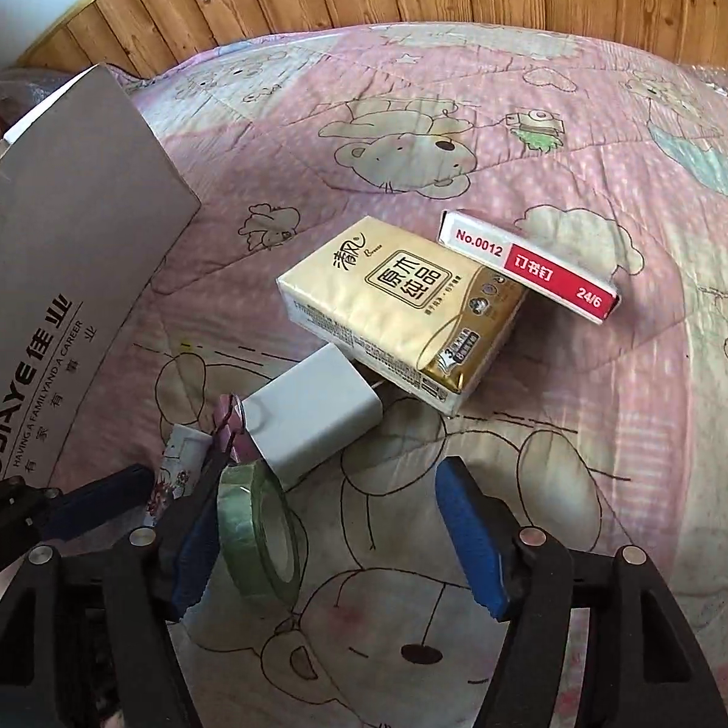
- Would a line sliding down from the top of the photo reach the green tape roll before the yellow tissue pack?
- No
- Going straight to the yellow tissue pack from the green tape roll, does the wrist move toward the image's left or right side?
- Right
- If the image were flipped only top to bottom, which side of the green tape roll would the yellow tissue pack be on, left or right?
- Right
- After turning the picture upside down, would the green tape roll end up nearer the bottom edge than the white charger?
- No
